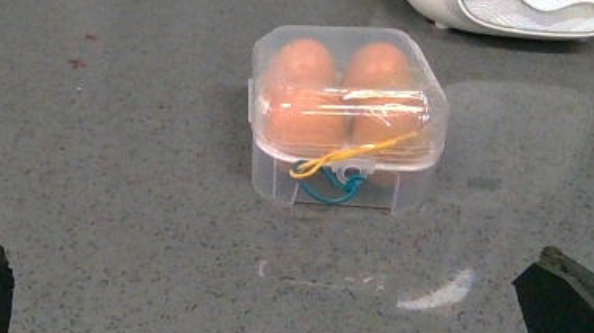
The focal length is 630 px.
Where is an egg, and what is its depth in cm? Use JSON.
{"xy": [305, 120], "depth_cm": 31.1}
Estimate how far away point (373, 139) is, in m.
0.31
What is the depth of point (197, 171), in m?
0.36
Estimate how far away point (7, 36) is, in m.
0.50
